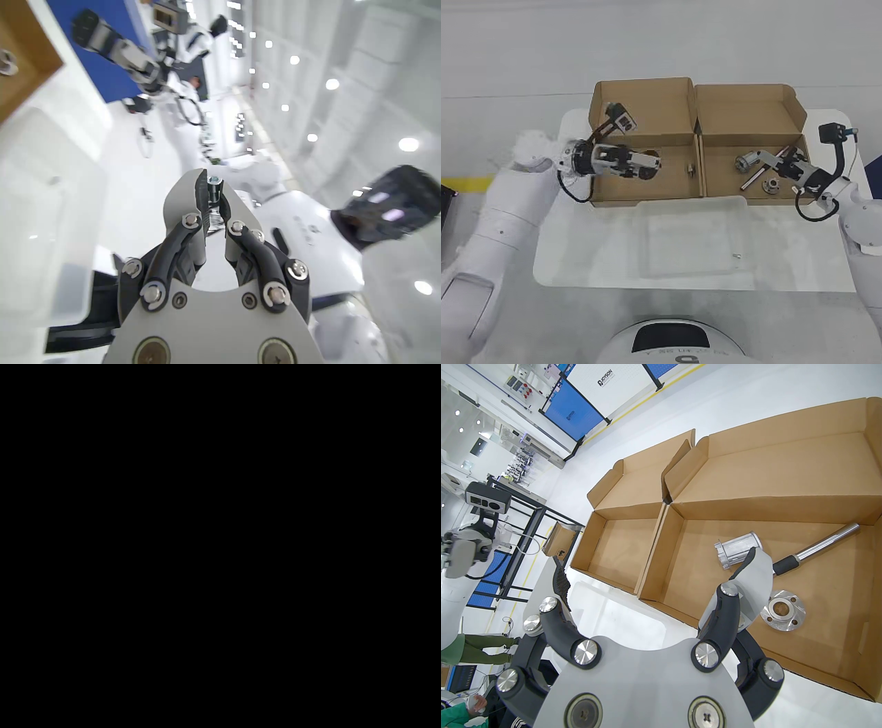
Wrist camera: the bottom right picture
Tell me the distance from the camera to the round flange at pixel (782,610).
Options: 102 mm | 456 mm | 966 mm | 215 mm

215 mm

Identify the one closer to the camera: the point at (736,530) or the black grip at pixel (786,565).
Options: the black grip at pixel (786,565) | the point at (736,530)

the black grip at pixel (786,565)

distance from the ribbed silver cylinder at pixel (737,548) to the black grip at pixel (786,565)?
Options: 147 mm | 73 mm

73 mm

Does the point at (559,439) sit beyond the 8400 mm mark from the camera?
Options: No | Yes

No

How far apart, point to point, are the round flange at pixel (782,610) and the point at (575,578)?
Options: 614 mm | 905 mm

614 mm

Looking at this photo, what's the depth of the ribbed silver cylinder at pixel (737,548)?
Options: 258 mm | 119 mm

258 mm

